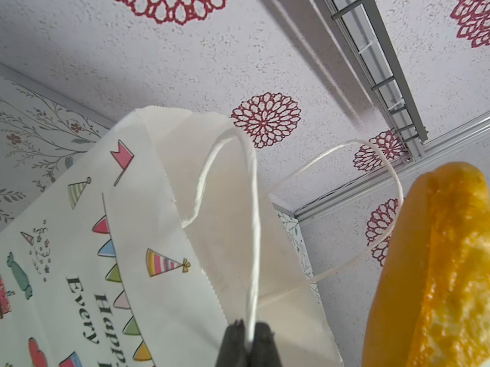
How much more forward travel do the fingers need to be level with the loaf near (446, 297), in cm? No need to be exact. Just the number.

3

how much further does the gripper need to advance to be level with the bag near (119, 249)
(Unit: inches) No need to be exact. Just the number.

3

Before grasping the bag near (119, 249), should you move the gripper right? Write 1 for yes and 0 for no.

0

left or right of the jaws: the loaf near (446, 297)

right

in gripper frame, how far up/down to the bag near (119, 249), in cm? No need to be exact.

down 3

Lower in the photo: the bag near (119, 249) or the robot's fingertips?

the robot's fingertips

